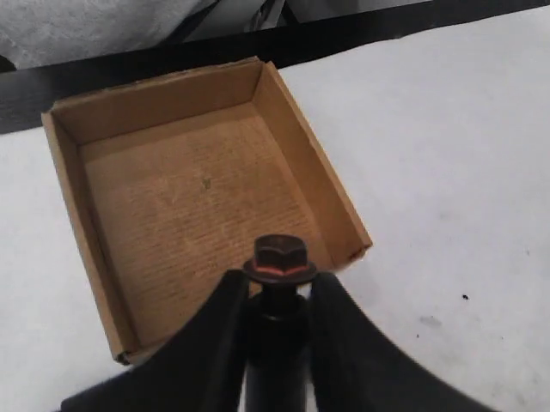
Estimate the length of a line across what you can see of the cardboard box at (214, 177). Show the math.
Physical size ≈ 15.7 cm
Endpoints: (77, 239), (312, 134)
Size in pixels = √((312 − 77)² + (239 − 134)²) = 257 px
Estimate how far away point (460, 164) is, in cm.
34.9
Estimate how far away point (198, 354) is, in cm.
7.4
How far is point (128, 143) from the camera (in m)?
0.30
